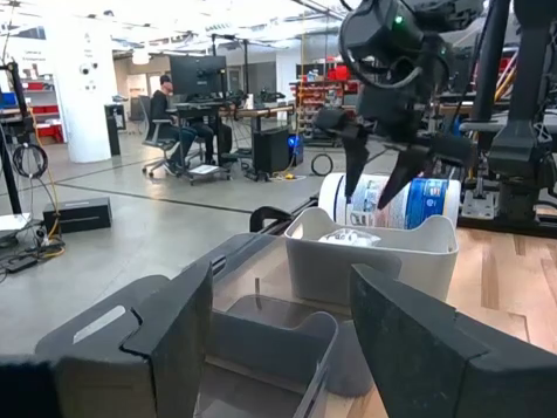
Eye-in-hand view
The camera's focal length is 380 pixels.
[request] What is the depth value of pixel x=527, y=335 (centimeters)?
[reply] 32.1 centimeters
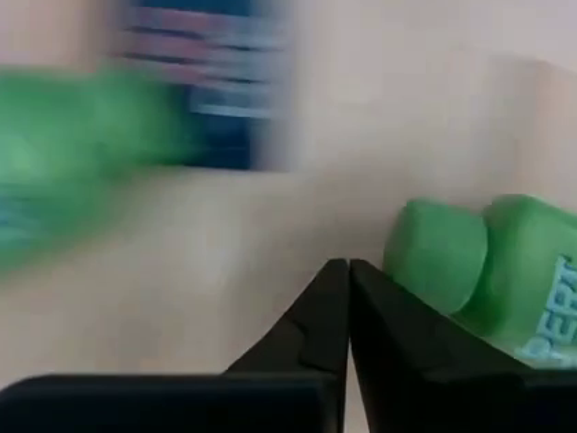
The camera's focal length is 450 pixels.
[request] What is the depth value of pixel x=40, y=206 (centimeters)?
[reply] 9.9 centimeters
